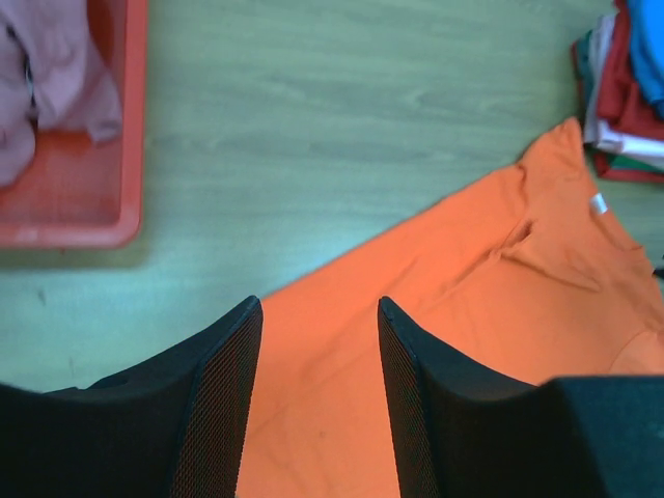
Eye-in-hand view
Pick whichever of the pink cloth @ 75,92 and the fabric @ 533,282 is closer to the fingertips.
pink cloth
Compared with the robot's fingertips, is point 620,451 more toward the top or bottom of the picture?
bottom
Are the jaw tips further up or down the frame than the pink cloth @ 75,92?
down
